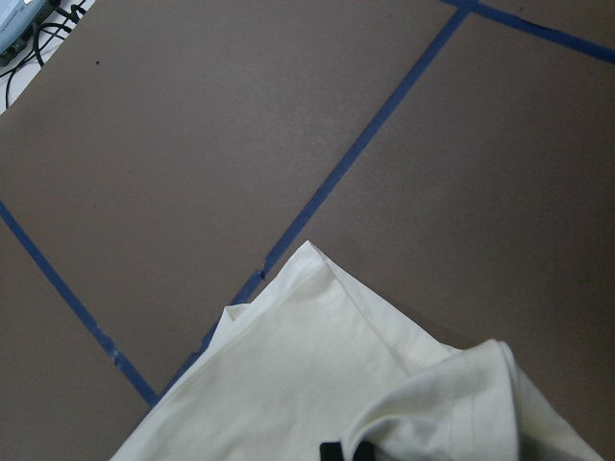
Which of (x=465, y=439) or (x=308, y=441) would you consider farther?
(x=308, y=441)

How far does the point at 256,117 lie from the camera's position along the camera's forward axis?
1.288 feet

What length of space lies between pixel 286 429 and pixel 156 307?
0.496 feet

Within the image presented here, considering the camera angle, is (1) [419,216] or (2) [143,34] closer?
(1) [419,216]

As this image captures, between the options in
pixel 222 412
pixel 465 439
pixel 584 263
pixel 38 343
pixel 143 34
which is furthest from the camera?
pixel 143 34

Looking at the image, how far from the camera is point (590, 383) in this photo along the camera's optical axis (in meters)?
0.25

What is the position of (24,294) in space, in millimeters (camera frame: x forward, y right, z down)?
(423, -271, 62)

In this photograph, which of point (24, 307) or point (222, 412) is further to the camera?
point (24, 307)

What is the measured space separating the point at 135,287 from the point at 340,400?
8.04 inches

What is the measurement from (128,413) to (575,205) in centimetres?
35.2

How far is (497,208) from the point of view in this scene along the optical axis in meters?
0.30

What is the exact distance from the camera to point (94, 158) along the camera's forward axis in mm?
448

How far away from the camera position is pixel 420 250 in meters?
0.31

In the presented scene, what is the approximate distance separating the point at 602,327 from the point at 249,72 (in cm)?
34.0

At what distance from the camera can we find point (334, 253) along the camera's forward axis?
0.33m

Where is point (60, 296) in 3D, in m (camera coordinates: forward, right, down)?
(0.407, -0.228, 0.062)

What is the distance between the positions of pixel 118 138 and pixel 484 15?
1.150 feet

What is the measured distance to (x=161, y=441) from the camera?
1.034ft

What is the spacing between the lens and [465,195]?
307 millimetres

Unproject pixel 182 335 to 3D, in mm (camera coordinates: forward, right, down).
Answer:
(351, -100, 84)

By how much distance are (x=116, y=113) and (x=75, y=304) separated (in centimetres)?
19.6

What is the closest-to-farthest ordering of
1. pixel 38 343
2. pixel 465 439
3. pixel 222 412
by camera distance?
pixel 465 439, pixel 222 412, pixel 38 343

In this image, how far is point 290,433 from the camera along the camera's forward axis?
0.29m
